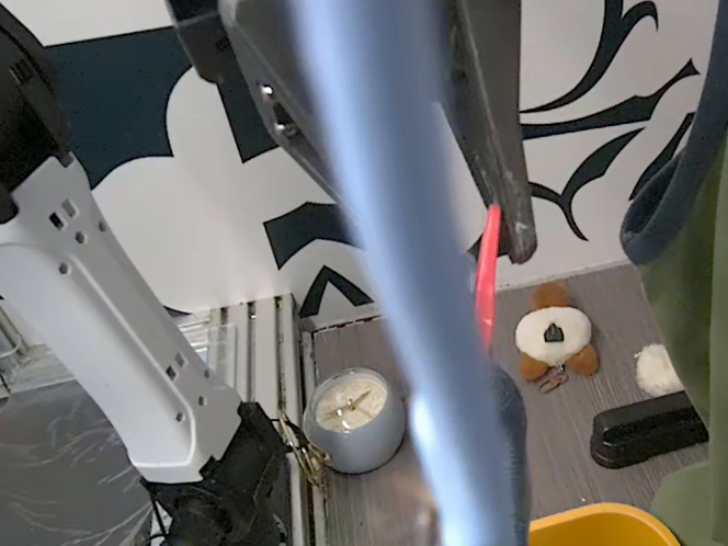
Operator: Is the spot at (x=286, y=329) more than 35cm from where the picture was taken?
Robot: Yep
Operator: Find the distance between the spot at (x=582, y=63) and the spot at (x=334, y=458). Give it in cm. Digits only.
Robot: 43.3
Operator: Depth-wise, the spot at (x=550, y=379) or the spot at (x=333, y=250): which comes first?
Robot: spot at (x=550, y=379)
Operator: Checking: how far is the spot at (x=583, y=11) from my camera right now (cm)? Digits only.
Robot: 70.2
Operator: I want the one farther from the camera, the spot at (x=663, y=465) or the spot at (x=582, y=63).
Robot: spot at (x=582, y=63)
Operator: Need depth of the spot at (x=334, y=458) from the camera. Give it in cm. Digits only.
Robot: 66.3
